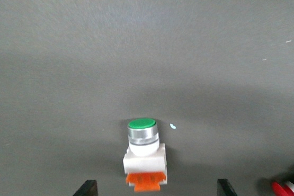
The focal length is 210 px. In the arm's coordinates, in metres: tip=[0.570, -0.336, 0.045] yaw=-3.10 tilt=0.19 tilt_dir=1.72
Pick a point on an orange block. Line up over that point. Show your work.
Orange block: pixel (146, 181)
Going straight down, the gripper lands at: (159, 177)
Offset right in the image ≈ -0.012 m
Offset up in the image ≈ -0.003 m
Image right, in the arm's axes = (cos(yaw), sin(yaw)) = (cos(-3.10), sin(-3.10)) = (-0.999, -0.042)
Image up, in the arm's axes = (-sin(yaw), cos(yaw)) = (0.042, -0.999)
Move = offset right × image right + offset up × image up = -0.012 × (-0.999, -0.042) + (-0.003) × (0.042, -0.999) = (0.012, 0.004) m
Target = tip + move = (0.570, -0.336) + (0.012, 0.004) = (0.582, -0.332) m
Length of the move = √(0.012² + 0.004²) = 0.013 m
Lined up before the move (within 0.02 m)? 0.013 < 0.02, so yes
